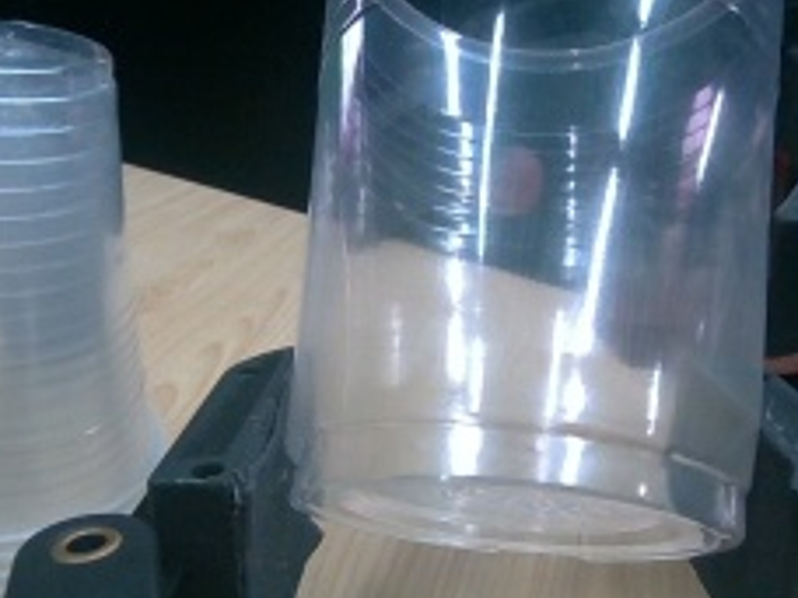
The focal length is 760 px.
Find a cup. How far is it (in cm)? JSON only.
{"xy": [530, 358], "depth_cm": 7.5}
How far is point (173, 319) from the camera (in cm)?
43.5
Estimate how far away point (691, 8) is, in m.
0.07
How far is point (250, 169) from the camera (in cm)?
117.7
